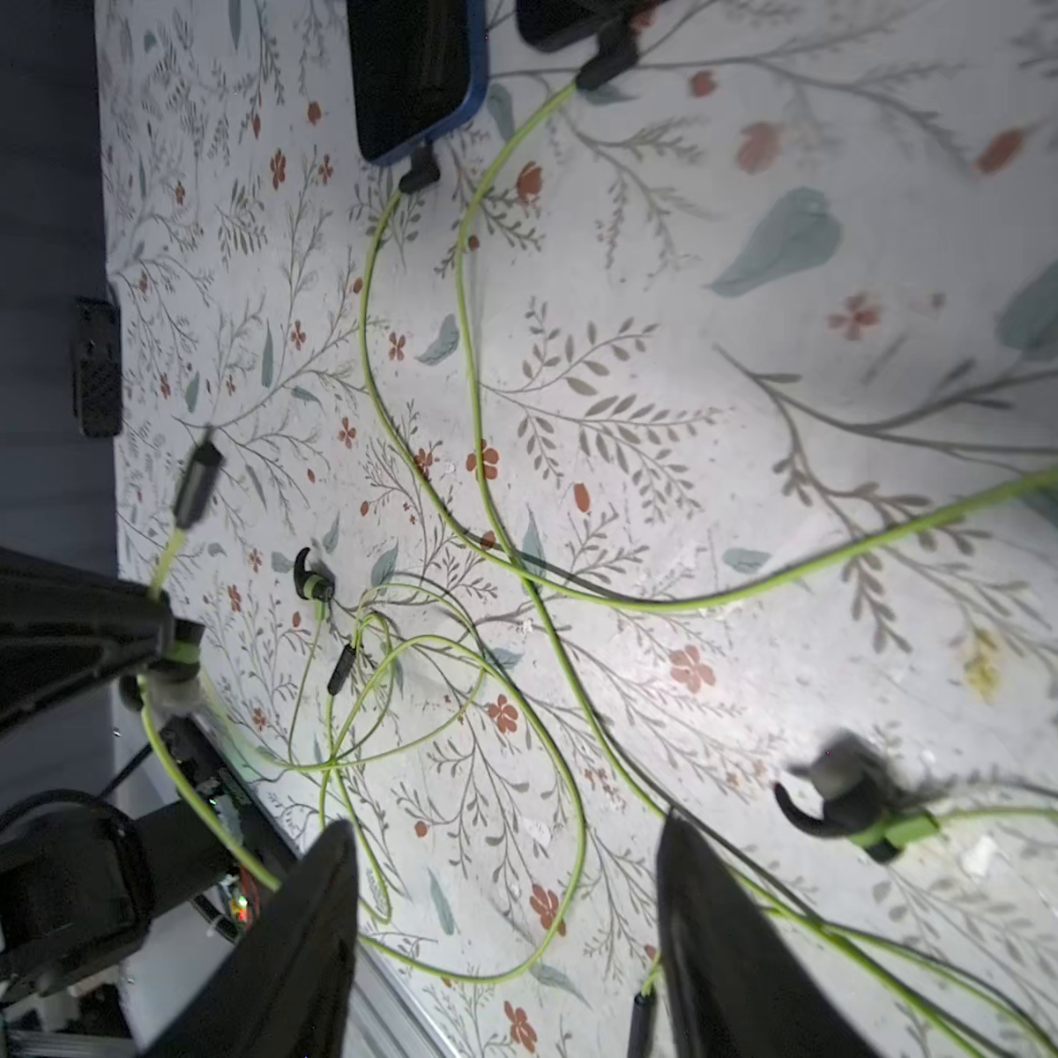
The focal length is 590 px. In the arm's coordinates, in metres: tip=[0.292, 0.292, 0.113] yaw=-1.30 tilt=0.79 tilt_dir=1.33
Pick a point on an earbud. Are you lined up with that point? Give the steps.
Earbud: at (841, 798)
Going straight down, the gripper lands at: (753, 681)
Error right in the image ≈ 0.026 m
Error up in the image ≈ -0.019 m
Image right, in the arm's axes = (cos(yaw), sin(yaw)) = (cos(-1.30), sin(-1.30)) = (0.267, -0.964)
Image up, in the arm's axes = (-sin(yaw), cos(yaw)) = (0.964, 0.267)
Move = error right × image right + error up × image up = 0.026 × (0.267, -0.964) + (-0.019) × (0.964, 0.267) = (-0.011, -0.030) m
Goal = tip + move = (0.292, 0.292) + (-0.011, -0.030) = (0.281, 0.262) m
Distance to move = √((-0.011)² + (-0.030)²) = 0.032 m
Lined up (within 0.02 m)? 0.032 ≥ 0.02, so no
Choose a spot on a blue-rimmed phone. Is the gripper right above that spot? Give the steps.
Blue-rimmed phone: at (415, 74)
Going straight down, the gripper lands at: (753, 681)
Error right in the image ≈ -0.127 m
Error up in the image ≈ 0.191 m
Image right, in the arm's axes = (cos(yaw), sin(yaw)) = (cos(-1.30), sin(-1.30)) = (0.267, -0.964)
Image up, in the arm's axes = (-sin(yaw), cos(yaw)) = (0.964, 0.267)
Move = error right × image right + error up × image up = -0.127 × (0.267, -0.964) + 0.191 × (0.964, 0.267) = (0.150, 0.173) m
Goal = tip + move = (0.292, 0.292) + (0.150, 0.173) = (0.442, 0.465) m
Distance to move = √(0.150² + 0.173²) = 0.229 m
Lined up (within 0.02 m)? 0.229 ≥ 0.02, so no
